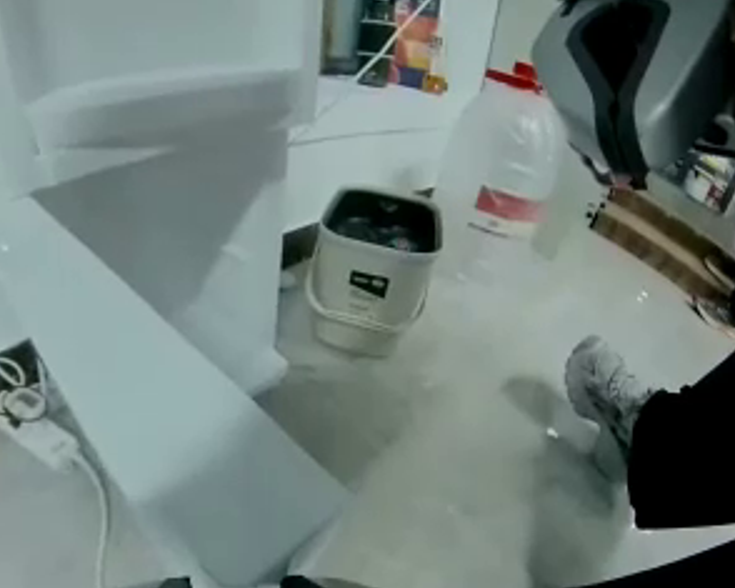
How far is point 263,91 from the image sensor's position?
0.302 meters

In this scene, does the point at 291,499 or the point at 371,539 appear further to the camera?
the point at 371,539

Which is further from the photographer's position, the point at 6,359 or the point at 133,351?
the point at 6,359

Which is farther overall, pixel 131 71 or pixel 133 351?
pixel 131 71

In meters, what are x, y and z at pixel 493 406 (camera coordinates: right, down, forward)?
(0.237, 0.194, 0.692)

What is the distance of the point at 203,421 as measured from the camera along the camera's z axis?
0.105m

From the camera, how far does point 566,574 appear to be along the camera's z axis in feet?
1.519

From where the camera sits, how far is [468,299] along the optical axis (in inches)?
37.73

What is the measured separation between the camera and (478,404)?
68.7 centimetres

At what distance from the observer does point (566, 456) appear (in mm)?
643

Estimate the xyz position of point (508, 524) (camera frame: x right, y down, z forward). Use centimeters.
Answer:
(23.0, 32.1, 50.9)

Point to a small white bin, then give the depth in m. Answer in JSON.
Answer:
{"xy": [376, 271], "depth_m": 0.603}

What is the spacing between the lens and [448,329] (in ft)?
2.764

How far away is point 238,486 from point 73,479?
482mm

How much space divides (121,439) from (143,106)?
8.86 inches

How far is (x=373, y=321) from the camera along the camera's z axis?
0.655 metres

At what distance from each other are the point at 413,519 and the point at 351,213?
585 millimetres

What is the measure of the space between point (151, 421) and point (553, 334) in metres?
0.989

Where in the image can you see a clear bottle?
(513,161)
